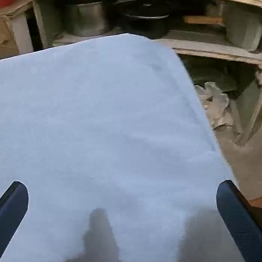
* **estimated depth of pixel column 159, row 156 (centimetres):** 21.0
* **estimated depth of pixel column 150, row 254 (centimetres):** 15.0
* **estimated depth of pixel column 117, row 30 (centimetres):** 73.7
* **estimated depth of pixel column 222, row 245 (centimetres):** 14.8
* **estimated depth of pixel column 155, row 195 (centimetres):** 18.3
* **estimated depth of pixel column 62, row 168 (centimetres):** 20.4
